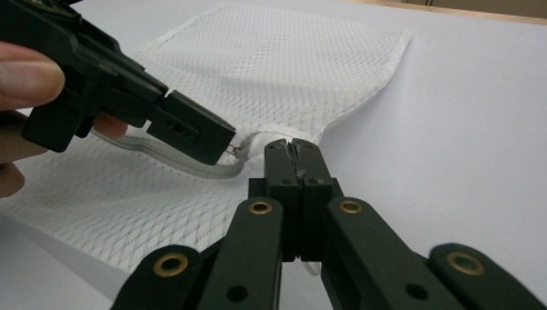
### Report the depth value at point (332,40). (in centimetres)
33.2 centimetres.

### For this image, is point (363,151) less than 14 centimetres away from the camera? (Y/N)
N.

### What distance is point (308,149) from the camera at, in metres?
0.103 metres.

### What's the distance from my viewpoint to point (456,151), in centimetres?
20.0 centimetres.

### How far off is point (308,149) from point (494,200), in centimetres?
14.3 centimetres.

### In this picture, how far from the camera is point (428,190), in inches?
7.0 inches.

